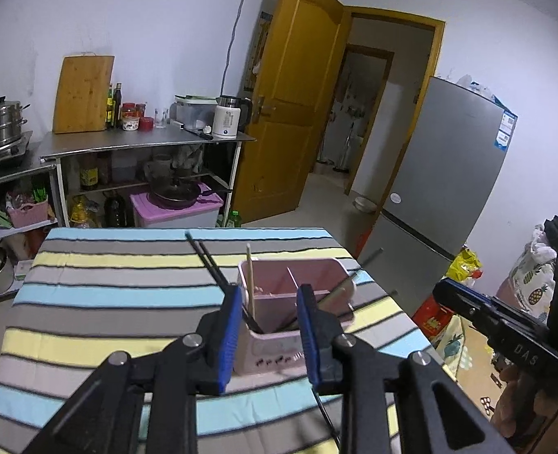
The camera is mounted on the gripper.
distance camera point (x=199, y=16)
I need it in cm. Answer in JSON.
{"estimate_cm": 113.0}
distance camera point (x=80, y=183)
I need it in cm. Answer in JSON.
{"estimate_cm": 107.1}
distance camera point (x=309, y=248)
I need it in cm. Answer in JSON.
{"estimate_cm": 64.1}
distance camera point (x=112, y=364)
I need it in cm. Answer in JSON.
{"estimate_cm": 5.9}
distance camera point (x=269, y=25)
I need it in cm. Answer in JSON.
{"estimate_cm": 142.5}
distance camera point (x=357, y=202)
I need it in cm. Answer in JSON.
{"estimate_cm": 288.6}
